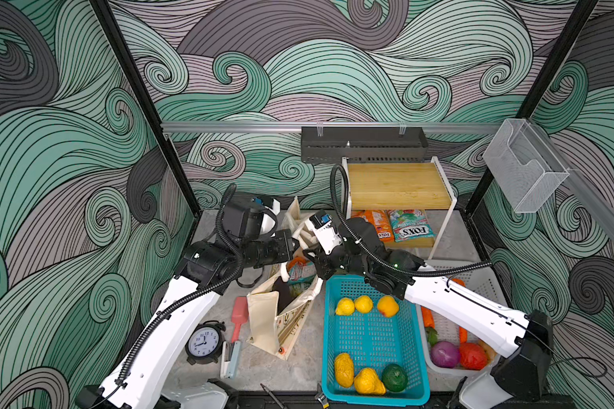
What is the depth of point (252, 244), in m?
0.54
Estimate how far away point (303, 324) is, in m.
0.91
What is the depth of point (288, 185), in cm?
116.8
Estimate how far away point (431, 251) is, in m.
0.93
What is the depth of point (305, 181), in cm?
117.1
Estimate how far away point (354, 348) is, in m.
0.87
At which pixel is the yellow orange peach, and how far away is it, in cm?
(388, 306), 90.3 cm
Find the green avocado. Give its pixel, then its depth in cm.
(393, 376), 76.1 cm
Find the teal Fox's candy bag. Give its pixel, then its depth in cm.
(407, 224), 93.0 cm
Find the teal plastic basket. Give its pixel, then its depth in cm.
(403, 332), 86.3 cm
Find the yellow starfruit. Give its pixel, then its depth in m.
(344, 369), 0.777 m
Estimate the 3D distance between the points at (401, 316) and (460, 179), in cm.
63.8
